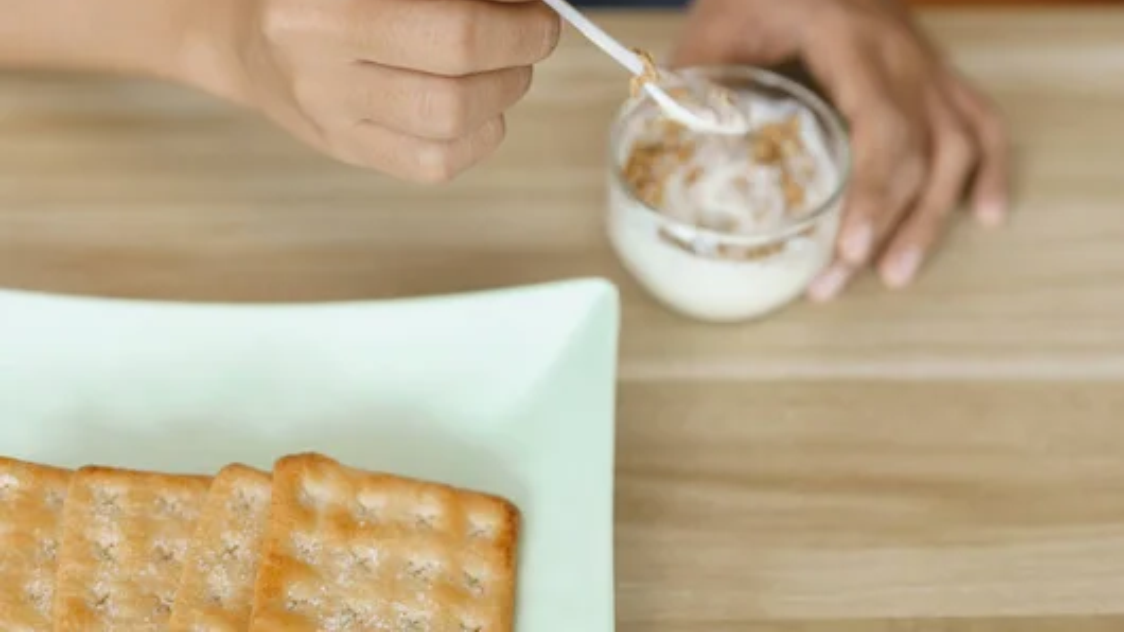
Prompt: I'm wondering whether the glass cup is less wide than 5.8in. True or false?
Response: true

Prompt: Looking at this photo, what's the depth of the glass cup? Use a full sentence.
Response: In camera coordinates, the glass cup has a depth of 24.1in.

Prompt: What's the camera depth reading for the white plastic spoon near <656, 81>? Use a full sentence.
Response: The z-distance from the camera to the white plastic spoon near <656, 81> is 24.2in.

